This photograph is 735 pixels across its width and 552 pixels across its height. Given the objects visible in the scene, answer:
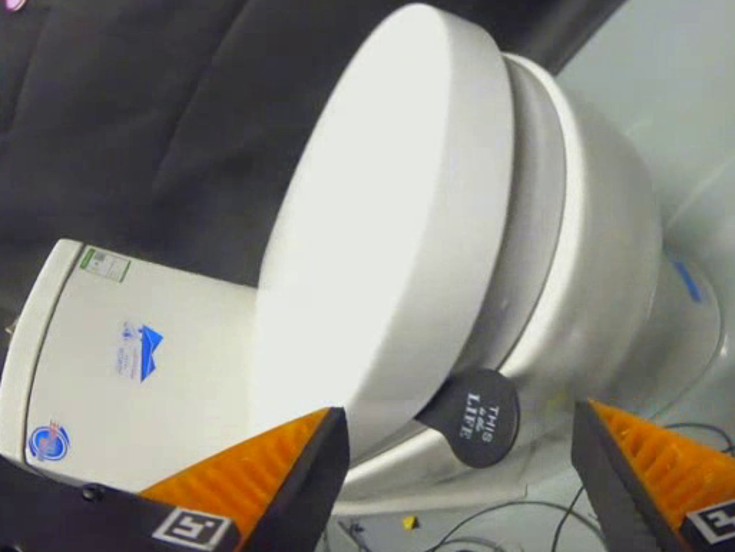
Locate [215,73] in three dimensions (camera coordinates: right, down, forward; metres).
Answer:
(-0.278, -0.380, 0.708)

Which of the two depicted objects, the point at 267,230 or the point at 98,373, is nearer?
the point at 98,373

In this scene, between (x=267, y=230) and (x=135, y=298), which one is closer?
(x=135, y=298)

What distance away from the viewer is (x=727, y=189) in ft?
1.428

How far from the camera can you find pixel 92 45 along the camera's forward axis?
617 millimetres

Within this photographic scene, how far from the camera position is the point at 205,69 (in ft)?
2.292

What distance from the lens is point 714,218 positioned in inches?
17.61

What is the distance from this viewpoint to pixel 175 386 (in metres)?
0.458

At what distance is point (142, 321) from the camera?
49.3 centimetres

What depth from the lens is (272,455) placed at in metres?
0.123

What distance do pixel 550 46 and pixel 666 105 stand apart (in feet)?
1.021

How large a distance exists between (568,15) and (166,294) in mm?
854

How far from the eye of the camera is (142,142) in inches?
30.64

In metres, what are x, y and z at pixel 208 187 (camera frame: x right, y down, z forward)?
(-0.318, -0.188, 0.874)

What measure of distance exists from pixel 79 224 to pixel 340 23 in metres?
0.712

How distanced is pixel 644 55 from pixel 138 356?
85.9 cm

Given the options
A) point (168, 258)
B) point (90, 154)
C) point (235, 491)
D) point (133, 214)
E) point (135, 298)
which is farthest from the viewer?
point (168, 258)

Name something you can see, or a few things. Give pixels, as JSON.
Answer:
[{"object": "closed toilet lid", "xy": [377, 220]}]
